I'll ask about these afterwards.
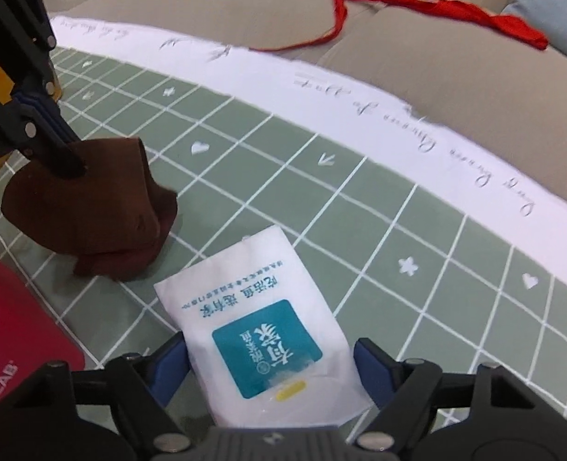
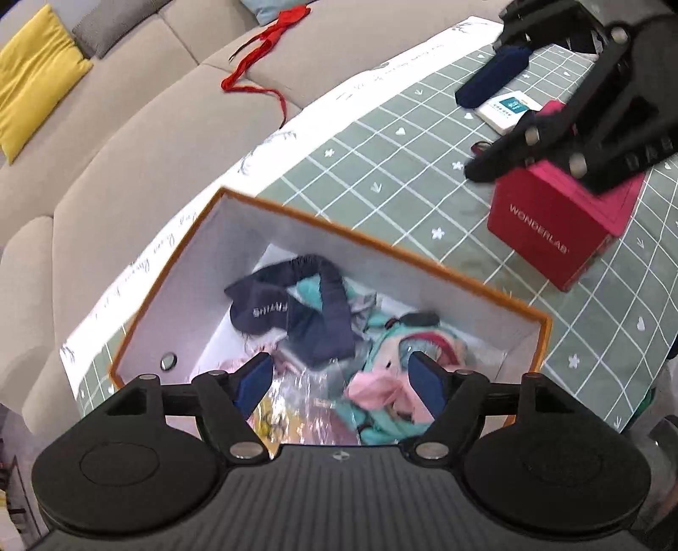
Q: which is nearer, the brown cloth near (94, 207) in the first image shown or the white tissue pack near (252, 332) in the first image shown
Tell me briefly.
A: the white tissue pack
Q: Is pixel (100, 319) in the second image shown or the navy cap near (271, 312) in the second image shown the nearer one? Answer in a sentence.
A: I'd say the navy cap near (271, 312) in the second image shown.
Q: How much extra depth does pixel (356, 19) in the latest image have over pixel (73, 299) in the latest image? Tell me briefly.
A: 4.2 inches.
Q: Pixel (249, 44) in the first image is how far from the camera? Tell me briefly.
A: Approximately 16.9 inches.
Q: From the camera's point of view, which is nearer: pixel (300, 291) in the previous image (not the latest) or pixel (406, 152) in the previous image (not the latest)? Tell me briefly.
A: Going with pixel (300, 291) in the previous image (not the latest).
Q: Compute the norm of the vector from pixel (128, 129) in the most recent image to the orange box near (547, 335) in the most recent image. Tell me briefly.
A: Around 40.8 inches, point to point.
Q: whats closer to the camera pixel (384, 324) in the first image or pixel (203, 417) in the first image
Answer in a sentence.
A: The nearer one is pixel (203, 417) in the first image.
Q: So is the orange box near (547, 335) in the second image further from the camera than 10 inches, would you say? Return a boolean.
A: False
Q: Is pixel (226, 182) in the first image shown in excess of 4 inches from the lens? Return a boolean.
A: True
